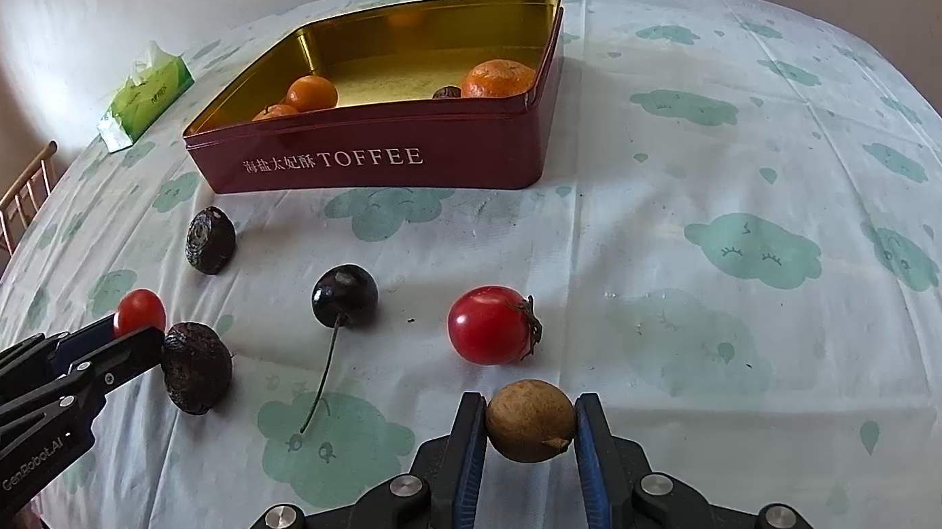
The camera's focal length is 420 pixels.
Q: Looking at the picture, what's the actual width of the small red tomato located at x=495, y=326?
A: 2.9 cm
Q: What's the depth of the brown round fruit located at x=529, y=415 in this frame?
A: 10.9 cm
